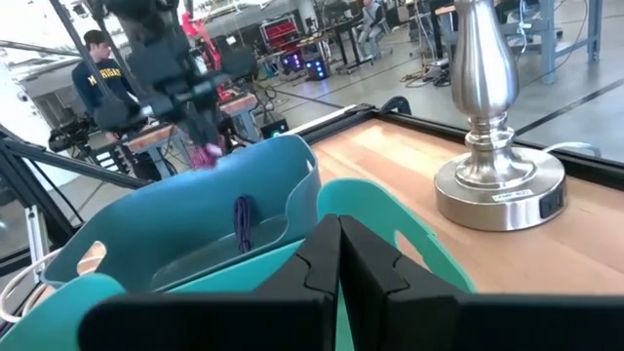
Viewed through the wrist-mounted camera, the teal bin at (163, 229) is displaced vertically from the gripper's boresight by 18.0 cm down.
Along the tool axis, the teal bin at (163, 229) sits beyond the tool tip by 30.3 cm.
